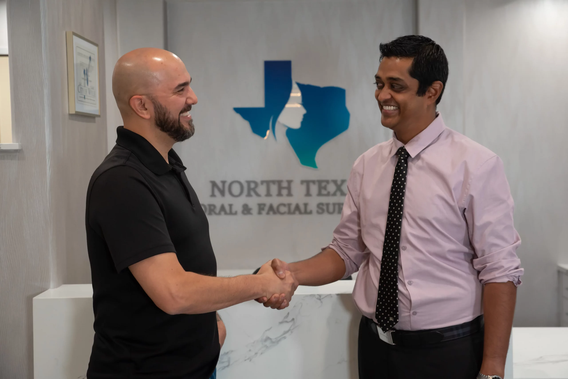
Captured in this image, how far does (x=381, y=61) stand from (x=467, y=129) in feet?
8.87

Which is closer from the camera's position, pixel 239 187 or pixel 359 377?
pixel 359 377

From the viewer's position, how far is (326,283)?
1.84m

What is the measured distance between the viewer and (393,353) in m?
1.51

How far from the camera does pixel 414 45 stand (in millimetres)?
1541

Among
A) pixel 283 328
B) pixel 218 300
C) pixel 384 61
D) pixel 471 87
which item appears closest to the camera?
pixel 218 300

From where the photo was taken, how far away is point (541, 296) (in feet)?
13.5

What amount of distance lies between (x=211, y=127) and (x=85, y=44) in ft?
4.84

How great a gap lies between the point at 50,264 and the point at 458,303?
5.99 ft

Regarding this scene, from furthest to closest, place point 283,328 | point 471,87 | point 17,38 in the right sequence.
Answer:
1. point 471,87
2. point 17,38
3. point 283,328

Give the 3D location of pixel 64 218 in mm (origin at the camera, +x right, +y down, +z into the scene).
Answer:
(-1099, 144, 2389)

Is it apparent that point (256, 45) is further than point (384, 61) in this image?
Yes

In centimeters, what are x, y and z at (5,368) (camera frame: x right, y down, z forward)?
(-137, 88, 235)

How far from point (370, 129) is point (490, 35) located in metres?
1.26

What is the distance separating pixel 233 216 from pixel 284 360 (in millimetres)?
2278

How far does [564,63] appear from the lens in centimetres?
398

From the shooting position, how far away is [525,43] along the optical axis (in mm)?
3979

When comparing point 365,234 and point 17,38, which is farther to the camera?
point 17,38

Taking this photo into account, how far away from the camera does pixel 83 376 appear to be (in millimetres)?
1907

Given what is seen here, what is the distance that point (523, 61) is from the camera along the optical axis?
399 cm

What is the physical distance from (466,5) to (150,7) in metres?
2.61

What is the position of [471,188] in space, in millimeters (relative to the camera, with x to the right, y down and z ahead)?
(561, -3, 1426)

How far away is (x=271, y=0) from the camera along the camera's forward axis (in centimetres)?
398
